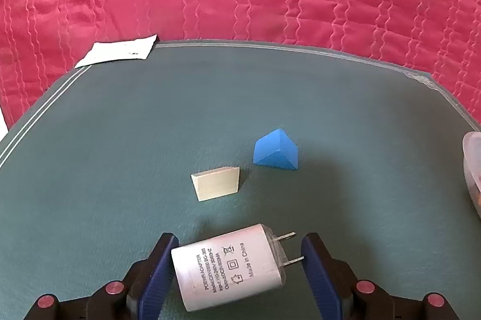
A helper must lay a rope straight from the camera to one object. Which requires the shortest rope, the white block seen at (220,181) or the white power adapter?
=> the white power adapter
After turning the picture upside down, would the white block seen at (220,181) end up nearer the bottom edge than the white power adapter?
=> yes
